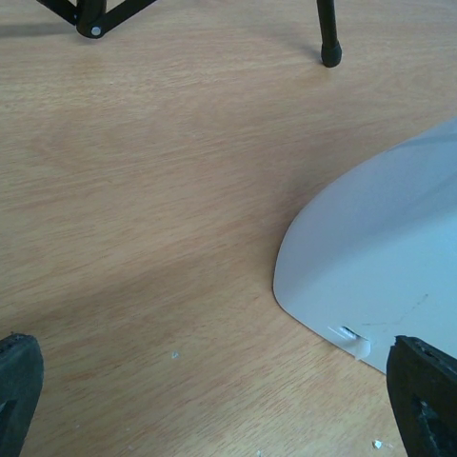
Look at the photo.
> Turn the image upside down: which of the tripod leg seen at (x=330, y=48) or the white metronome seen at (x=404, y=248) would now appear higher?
the white metronome
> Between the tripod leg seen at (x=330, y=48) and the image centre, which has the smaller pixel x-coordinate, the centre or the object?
the centre
